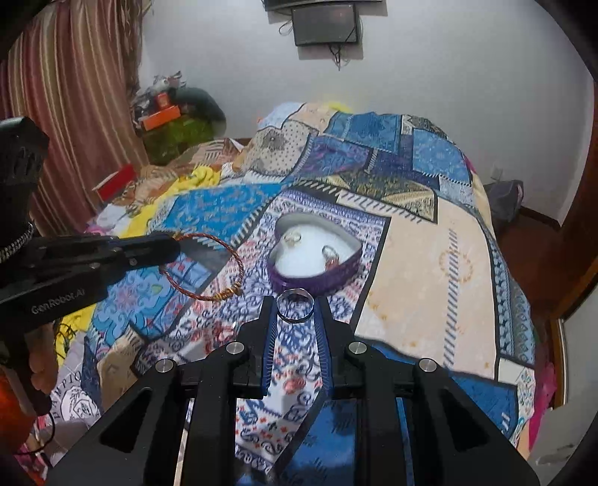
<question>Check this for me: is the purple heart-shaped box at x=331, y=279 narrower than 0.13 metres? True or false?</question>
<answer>true</answer>
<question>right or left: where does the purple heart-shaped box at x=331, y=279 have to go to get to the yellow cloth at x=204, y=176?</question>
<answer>left</answer>
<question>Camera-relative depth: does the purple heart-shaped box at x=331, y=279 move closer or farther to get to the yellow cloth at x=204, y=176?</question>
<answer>farther</answer>
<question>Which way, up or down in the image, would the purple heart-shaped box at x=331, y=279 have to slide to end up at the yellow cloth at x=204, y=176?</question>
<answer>up</answer>
